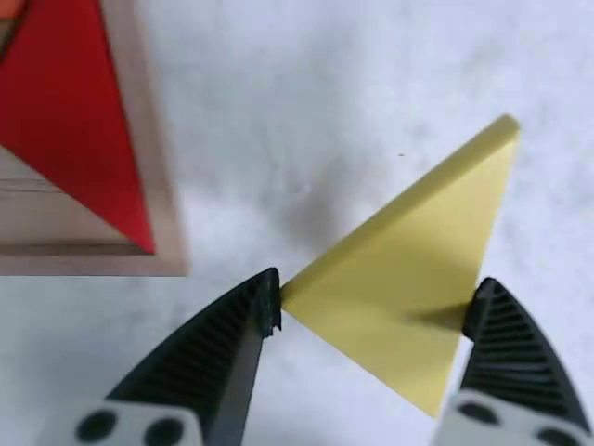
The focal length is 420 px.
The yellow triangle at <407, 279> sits 4.7 in from the camera.
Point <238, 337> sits 3.9 in from the camera.
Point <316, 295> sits 4.8 in from the camera.
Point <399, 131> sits 5.3 in from the camera.
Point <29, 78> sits 4.8 in from the camera.
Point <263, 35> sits 4.8 in from the camera.
